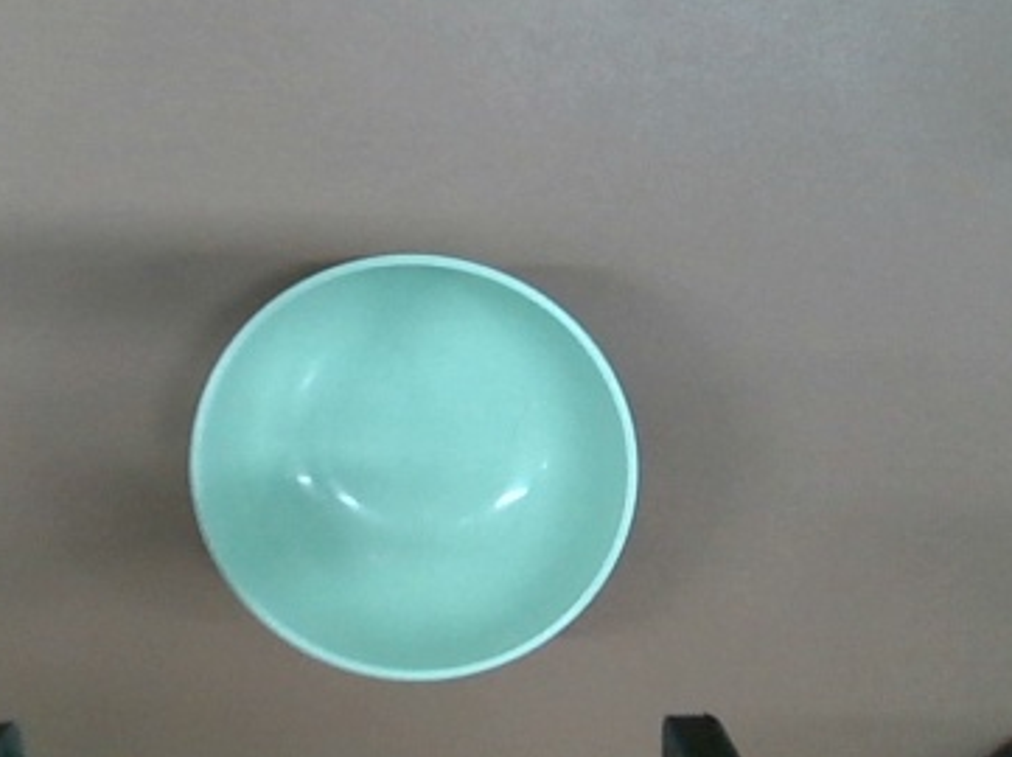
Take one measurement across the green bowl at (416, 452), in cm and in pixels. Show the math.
Real size ≈ 13.9 cm
Edge pixels: (192, 468), (637, 468)
Size in pixels = 637 − 192 = 445 px
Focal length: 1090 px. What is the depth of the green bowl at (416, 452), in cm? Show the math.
Distance from the camera = focal length × real size ÷ size in pixels = 1090 × 13.9 ÷ 445 = 34.0 cm
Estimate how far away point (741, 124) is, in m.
0.350
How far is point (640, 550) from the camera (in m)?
0.384
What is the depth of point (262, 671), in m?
0.401
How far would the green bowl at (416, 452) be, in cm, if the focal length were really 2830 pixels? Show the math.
Distance from the camera = focal length × real size ÷ size in pixels = 2830 × 13.9 ÷ 445 = 88.4 cm
